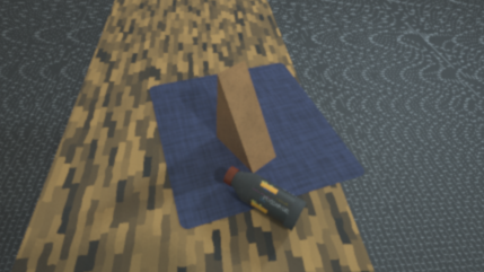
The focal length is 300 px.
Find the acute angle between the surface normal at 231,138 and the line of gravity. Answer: 90 deg
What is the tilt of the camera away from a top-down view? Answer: 39 deg
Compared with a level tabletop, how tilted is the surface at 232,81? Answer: 56 deg
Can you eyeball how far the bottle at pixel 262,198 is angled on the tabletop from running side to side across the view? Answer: 32 deg
